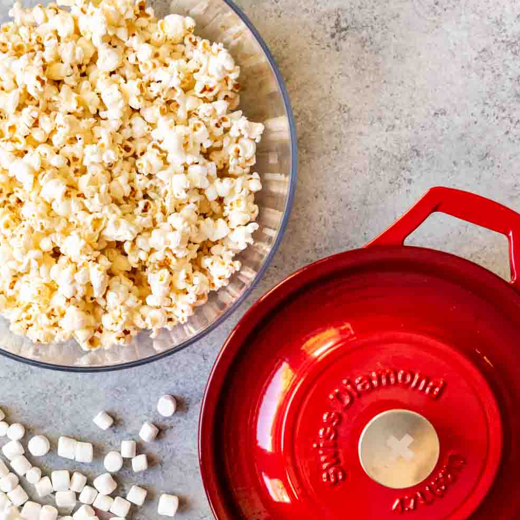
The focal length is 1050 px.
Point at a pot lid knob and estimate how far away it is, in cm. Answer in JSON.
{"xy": [398, 448], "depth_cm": 51.2}
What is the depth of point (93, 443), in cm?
66.3
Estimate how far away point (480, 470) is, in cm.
52.0
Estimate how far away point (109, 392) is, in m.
0.657
